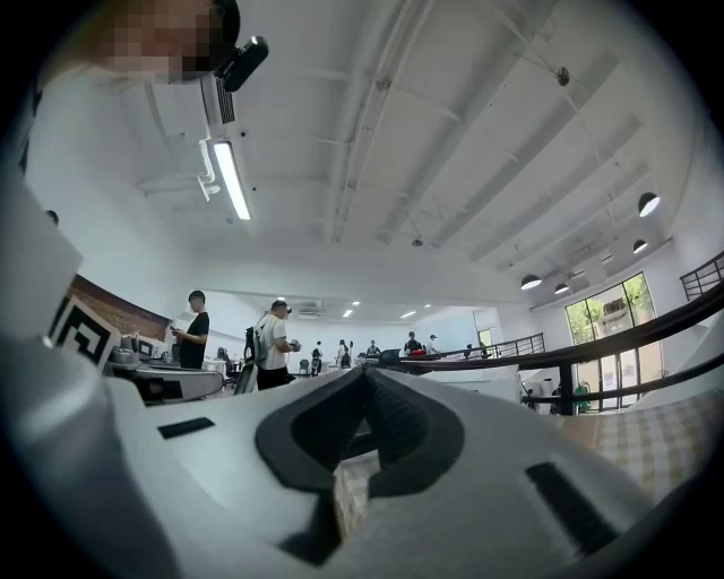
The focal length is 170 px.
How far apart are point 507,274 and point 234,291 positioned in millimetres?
8018

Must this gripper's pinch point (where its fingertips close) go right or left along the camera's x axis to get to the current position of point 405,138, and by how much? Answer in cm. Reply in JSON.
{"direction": "right", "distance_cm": 59.5}

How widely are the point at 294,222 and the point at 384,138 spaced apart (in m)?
2.229

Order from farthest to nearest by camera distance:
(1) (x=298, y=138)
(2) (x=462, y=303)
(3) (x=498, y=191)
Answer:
(2) (x=462, y=303) → (3) (x=498, y=191) → (1) (x=298, y=138)

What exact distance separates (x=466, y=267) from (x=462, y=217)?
1.804 m

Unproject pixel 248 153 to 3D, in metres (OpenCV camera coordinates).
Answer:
(-1.619, -1.856, 1.770)

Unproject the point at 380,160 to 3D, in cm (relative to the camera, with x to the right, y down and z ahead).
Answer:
(26.3, -186.9, 221.1)

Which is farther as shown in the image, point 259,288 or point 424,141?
point 259,288

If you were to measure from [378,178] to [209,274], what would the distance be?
3.794 m

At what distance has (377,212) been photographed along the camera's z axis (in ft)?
10.489

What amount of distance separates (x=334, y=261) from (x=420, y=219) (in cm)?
209.2

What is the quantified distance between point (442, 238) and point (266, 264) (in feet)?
13.457

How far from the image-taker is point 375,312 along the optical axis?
565.3 cm

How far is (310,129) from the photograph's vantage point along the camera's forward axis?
1.656 m

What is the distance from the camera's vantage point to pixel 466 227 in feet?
11.775

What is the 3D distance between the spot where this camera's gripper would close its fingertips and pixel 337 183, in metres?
2.707

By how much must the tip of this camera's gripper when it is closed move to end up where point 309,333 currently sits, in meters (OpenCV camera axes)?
(-1.885, 1.657, 5.616)

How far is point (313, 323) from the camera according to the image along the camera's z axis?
588.6cm

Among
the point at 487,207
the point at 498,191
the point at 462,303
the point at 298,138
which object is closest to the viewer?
the point at 298,138

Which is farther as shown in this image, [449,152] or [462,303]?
[462,303]

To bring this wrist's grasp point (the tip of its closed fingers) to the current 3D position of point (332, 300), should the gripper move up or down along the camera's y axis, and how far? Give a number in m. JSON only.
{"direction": "down", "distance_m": 0.264}

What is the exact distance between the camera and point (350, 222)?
133.43 inches

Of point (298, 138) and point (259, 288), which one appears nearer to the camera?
point (298, 138)

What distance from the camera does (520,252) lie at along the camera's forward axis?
12.905 feet

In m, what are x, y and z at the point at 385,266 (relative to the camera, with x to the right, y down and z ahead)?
(0.516, -0.428, 3.930)

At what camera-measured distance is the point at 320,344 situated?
221.84 inches

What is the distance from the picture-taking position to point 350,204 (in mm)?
2749
